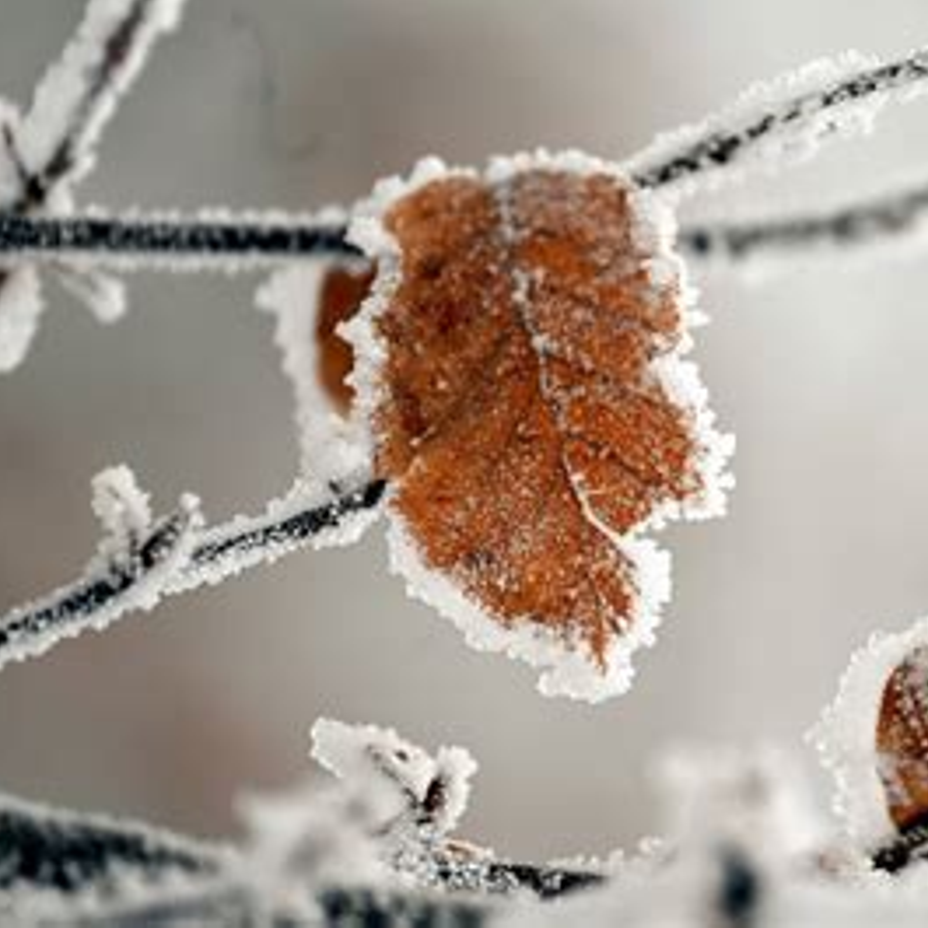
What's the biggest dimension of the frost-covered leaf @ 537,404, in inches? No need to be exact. 2
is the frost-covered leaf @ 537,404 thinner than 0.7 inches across no
